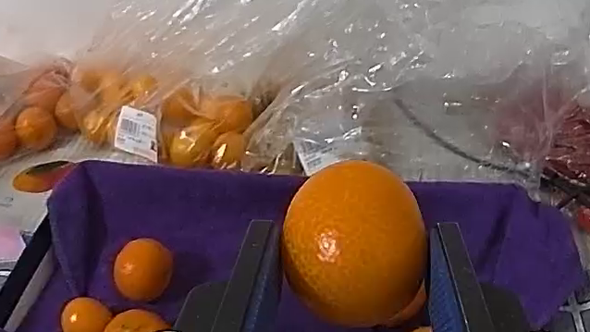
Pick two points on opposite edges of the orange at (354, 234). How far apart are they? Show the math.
True size ≈ 3.5 cm
Opposite edges: (354, 160), (354, 327)
Apparent size = 327 − 160 = 167 px
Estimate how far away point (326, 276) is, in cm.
10.7
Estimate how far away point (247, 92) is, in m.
0.46
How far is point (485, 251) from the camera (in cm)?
34.5
